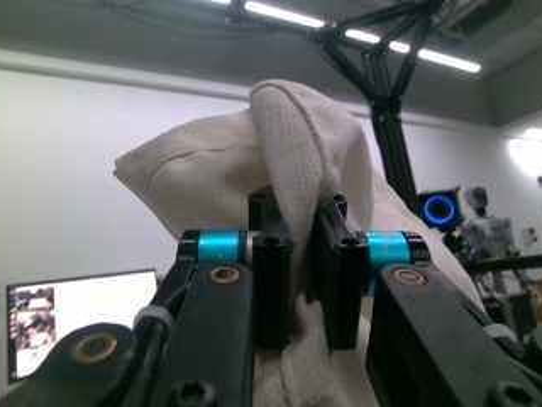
What depth would a depth sensor at the camera report for the spot at pixel (31, 131)?
(A) 2.82 m
(B) 6.68 m
(C) 4.34 m
Answer: A
Distance from camera to the spot at pixel (207, 65): does it exceed 7 m?
(A) No
(B) Yes
Answer: A
distance the spot at pixel (207, 65) and the spot at pixel (127, 66)
(A) 0.54 m
(B) 0.78 m
Answer: B
What distance is the spot at pixel (117, 236) from the camera at?
(A) 1.73 m
(B) 2.97 m
Answer: B
